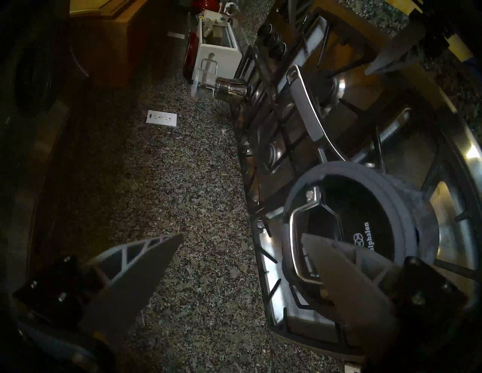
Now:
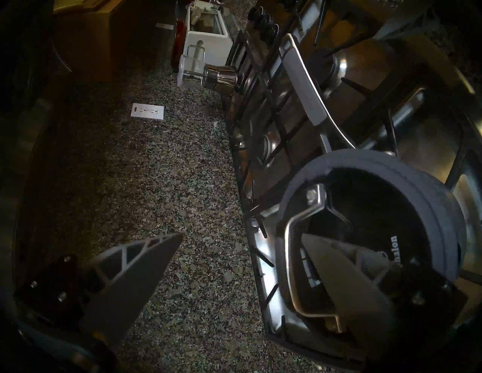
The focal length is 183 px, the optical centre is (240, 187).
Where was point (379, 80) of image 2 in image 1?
[370, 102]
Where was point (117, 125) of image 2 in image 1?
[133, 130]
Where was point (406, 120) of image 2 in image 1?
[393, 135]
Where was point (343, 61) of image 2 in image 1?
[342, 81]
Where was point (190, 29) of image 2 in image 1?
[202, 42]
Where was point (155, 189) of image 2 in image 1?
[168, 191]
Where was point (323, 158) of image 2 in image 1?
[319, 167]
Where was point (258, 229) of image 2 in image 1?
[263, 230]
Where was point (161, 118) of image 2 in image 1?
[174, 125]
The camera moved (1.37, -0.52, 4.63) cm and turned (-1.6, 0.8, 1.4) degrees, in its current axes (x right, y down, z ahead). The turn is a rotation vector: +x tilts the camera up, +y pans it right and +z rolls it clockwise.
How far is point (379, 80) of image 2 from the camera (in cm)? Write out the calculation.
Match in image 1: (370, 102)
Lens distortion: too large to triangulate
Estimated depth ≈ 18.4 cm
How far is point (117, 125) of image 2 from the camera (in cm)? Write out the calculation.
Match in image 1: (133, 130)
Lens distortion: too large to triangulate
Estimated depth ≈ 55.6 cm
